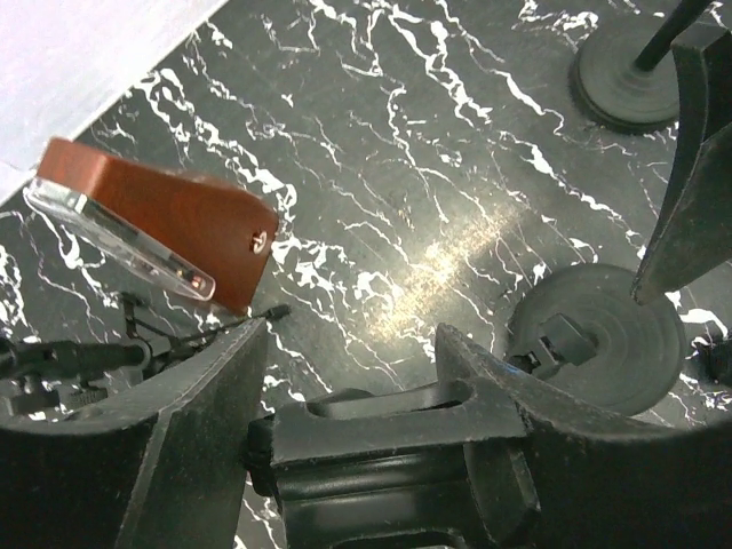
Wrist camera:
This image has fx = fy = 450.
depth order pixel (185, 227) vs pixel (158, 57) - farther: pixel (158, 57)
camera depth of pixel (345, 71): 17.2in
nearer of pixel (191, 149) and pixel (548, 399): pixel (548, 399)
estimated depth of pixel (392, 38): 17.2in
